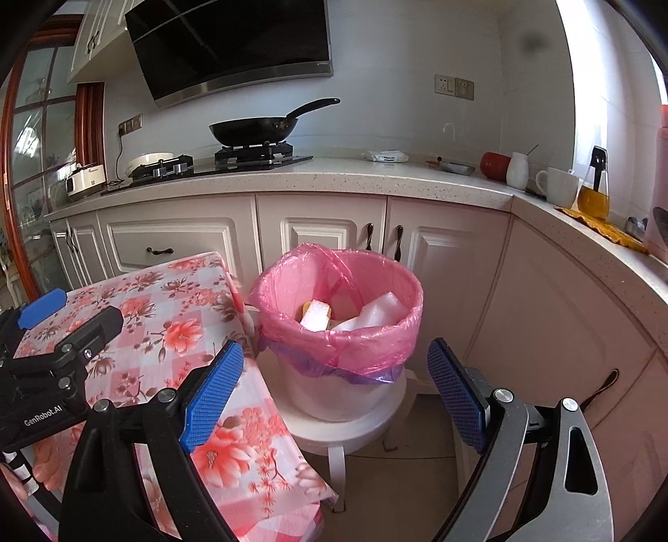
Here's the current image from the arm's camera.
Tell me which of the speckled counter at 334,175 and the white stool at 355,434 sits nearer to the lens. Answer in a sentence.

The white stool is closer.

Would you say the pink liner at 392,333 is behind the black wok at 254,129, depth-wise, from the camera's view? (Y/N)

N

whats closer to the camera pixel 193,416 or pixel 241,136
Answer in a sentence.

Pixel 193,416 is closer.

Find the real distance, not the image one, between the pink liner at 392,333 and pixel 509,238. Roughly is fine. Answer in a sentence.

It comes to 428 millimeters.

